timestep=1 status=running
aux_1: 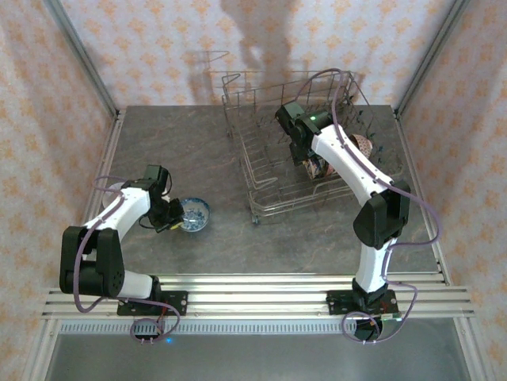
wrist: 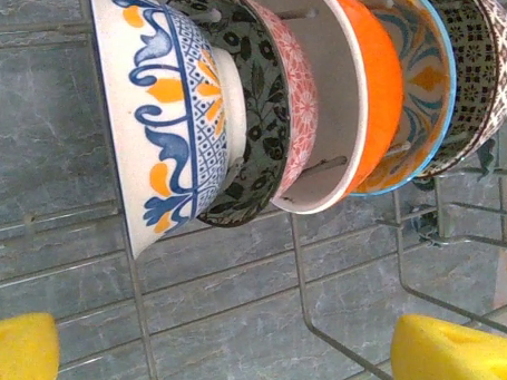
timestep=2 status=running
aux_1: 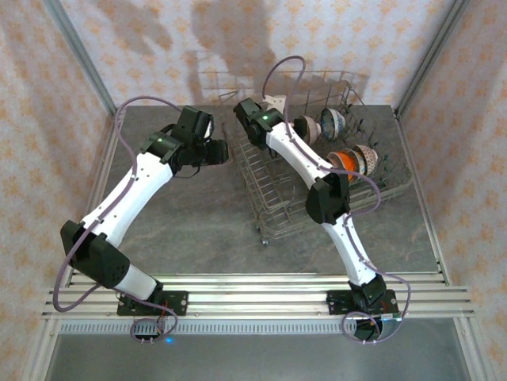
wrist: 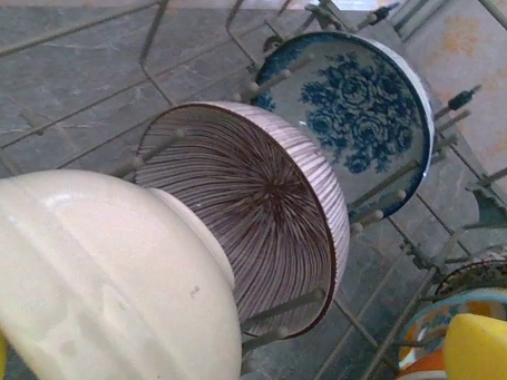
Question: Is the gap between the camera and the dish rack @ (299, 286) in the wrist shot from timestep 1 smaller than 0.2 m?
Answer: No

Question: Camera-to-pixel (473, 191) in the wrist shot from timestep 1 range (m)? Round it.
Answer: 0.42

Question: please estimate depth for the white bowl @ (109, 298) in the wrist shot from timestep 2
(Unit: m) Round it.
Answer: 0.09

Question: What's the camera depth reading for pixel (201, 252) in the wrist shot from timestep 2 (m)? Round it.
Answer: 0.11

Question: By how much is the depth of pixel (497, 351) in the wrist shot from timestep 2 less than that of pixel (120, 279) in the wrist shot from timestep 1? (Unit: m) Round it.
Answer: 0.19

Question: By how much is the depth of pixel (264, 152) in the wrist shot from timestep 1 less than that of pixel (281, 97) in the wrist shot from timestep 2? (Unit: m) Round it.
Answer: 0.10

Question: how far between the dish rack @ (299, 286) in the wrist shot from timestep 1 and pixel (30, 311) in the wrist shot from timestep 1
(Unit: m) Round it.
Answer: 0.19

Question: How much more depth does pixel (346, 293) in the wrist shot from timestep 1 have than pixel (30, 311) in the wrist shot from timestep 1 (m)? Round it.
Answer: 0.11

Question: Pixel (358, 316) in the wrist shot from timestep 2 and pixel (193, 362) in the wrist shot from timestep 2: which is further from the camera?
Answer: pixel (358, 316) in the wrist shot from timestep 2

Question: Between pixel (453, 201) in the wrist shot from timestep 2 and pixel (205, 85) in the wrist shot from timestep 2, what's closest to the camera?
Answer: pixel (205, 85) in the wrist shot from timestep 2

